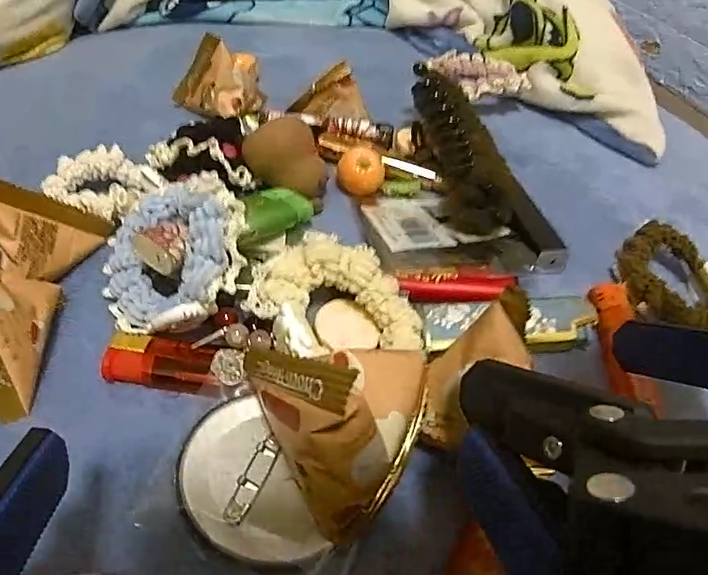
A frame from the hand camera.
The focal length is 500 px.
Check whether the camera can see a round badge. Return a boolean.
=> True
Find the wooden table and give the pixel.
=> I can't answer that: there isn't a wooden table in the photo.
